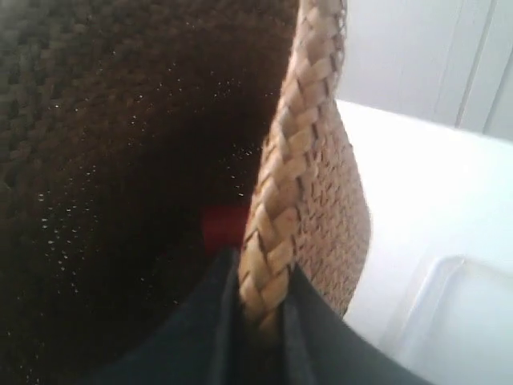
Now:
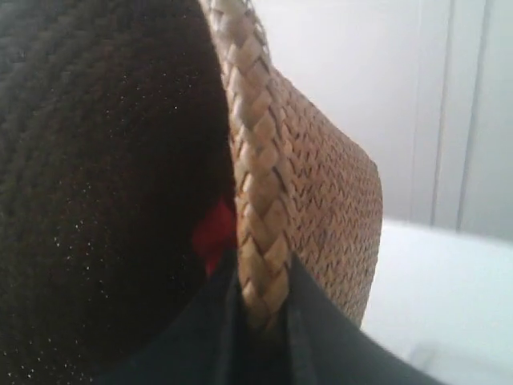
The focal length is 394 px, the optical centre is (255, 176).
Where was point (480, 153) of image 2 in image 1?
out of view
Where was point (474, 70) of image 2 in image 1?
out of view
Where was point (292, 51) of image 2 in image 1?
out of view
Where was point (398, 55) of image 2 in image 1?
out of view
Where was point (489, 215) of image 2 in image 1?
out of view
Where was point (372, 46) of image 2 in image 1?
out of view
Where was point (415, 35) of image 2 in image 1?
out of view
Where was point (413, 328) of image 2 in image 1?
[458, 245]
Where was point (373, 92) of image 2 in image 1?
out of view
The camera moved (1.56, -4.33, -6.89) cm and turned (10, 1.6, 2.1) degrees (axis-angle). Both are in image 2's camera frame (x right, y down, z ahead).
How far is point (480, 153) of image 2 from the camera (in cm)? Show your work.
Same point in image 1: out of view, so can't triangulate
Estimated depth ≈ 90.1 cm
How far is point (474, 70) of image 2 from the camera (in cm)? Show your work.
Same point in image 1: out of view, so can't triangulate
Estimated depth ≈ 81.5 cm
